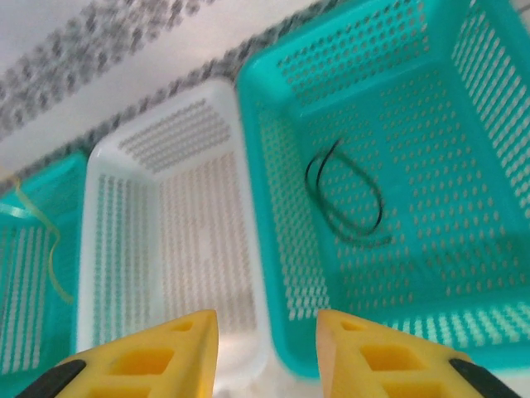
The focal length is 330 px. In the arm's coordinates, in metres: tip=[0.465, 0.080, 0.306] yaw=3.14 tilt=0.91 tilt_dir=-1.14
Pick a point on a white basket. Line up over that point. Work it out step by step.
White basket: pixel (170, 252)
Spot straight below the gripper: (399, 320)
Gap right in the image ~ -0.317 m
Gap up in the image ~ 0.100 m
Image right, in the arm's axes = (cos(yaw), sin(yaw)) = (cos(3.14), sin(3.14)) = (-1.000, 0.002)
Image up, in the arm's axes = (-sin(yaw), cos(yaw)) = (-0.002, -1.000)
Move = gap right * image right + gap up * image up = -0.317 * (-1.000, 0.002) + 0.100 * (-0.002, -1.000) = (0.317, -0.101) m
New position = tip + move = (0.465, 0.080) + (0.317, -0.101) = (0.782, -0.021) m
Length of the move = sqrt(0.317**2 + (-0.101)**2) = 0.333 m
Lined up before moving (within 0.02 m)? 0.333 >= 0.02, so no
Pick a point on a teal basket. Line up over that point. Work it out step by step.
Teal basket: pixel (420, 82)
Spot straight below the gripper: (399, 320)
Gap right in the image ~ 0.061 m
Gap up in the image ~ 0.268 m
Image right, in the arm's axes = (cos(yaw), sin(yaw)) = (cos(3.14), sin(3.14)) = (-1.000, 0.002)
Image up, in the arm's axes = (-sin(yaw), cos(yaw)) = (-0.002, -1.000)
Move = gap right * image right + gap up * image up = 0.061 * (-1.000, 0.002) + 0.268 * (-0.002, -1.000) = (-0.062, -0.268) m
New position = tip + move = (0.465, 0.080) + (-0.062, -0.268) = (0.403, -0.188) m
Length of the move = sqrt((-0.062)**2 + (-0.268)**2) = 0.275 m
Lined up before moving (within 0.02 m)? 0.275 >= 0.02, so no
